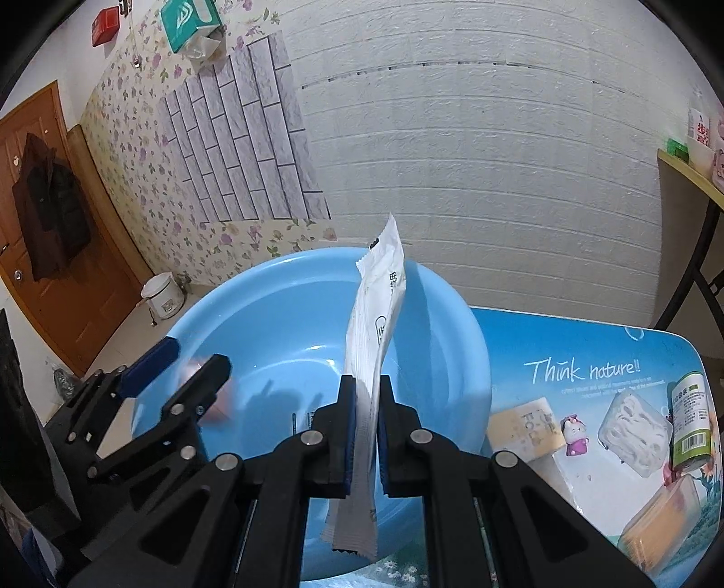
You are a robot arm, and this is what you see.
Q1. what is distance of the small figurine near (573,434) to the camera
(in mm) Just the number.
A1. 155

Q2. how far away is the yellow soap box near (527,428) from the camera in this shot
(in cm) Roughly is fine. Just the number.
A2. 17

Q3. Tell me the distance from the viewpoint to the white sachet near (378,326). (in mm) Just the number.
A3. 133

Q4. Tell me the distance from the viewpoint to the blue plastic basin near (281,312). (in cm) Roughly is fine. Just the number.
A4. 27

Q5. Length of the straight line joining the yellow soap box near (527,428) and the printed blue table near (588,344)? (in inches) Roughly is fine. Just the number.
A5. 6

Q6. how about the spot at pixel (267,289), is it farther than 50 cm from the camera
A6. no

